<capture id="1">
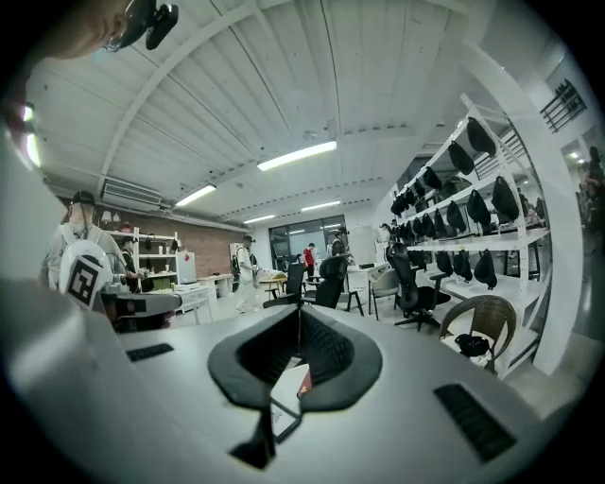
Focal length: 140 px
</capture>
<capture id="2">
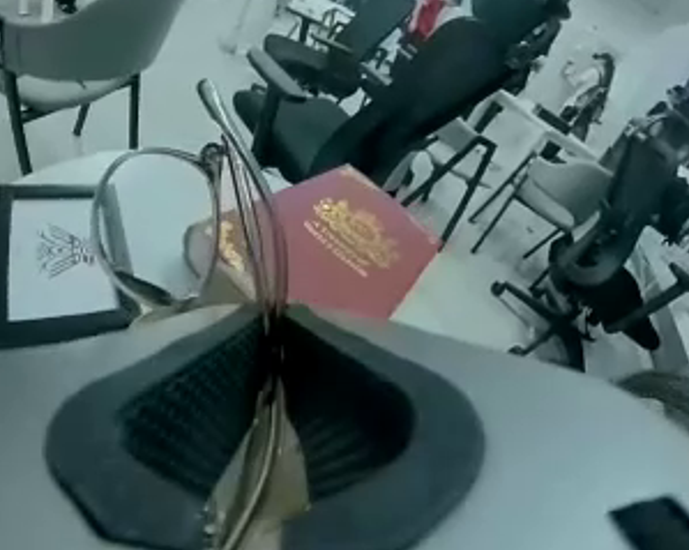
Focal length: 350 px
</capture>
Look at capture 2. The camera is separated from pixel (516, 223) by two hundred sixty-three centimetres.
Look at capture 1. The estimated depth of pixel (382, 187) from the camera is three hundred seventy-two centimetres.
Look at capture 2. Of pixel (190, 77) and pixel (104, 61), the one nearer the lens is pixel (104, 61).
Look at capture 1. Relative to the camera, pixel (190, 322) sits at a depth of two hundred twenty centimetres.
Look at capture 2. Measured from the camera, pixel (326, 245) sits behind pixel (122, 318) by twelve centimetres.
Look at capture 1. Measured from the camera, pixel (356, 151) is two hundred thirty-four centimetres away.
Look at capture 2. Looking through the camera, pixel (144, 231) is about thirty-one centimetres away.
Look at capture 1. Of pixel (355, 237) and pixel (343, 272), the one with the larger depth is pixel (355, 237).
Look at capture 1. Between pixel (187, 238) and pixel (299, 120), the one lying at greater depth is pixel (187, 238).
